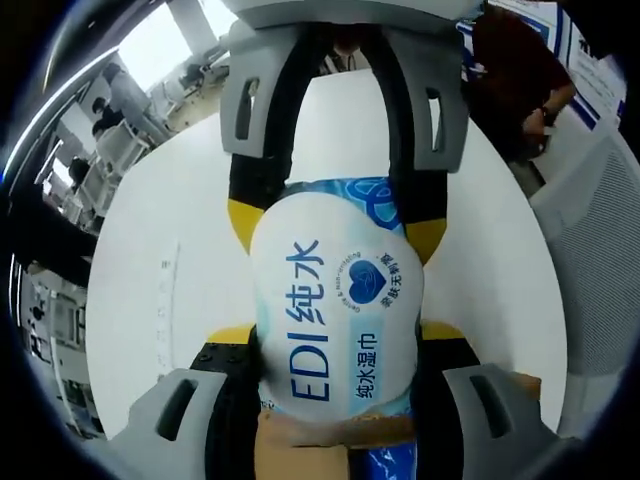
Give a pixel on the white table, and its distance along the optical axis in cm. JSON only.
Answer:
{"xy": [191, 250], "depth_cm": 28.5}

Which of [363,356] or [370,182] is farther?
[370,182]

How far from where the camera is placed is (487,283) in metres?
0.18

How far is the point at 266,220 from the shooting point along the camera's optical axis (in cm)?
9.1

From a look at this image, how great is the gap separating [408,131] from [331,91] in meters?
0.44

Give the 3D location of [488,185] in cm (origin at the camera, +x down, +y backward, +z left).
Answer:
(-6.7, -23.6, -23.0)

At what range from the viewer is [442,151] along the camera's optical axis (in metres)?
0.07

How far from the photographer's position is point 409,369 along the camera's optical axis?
69 millimetres

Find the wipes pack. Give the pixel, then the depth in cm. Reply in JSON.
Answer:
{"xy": [335, 305], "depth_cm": 7.8}

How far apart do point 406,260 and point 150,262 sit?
435mm

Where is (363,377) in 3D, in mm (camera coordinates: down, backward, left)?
(58, -69, -14)

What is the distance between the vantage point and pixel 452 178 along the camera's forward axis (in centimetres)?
25.2

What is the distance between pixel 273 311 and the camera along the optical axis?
0.271 ft

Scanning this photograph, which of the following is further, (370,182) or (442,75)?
(370,182)

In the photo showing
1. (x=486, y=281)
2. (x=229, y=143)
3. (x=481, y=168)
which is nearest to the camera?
(x=229, y=143)

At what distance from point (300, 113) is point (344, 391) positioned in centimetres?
44.6

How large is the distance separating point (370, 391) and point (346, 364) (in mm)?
17

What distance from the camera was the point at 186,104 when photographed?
2.83m

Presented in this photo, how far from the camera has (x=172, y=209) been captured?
0.34m
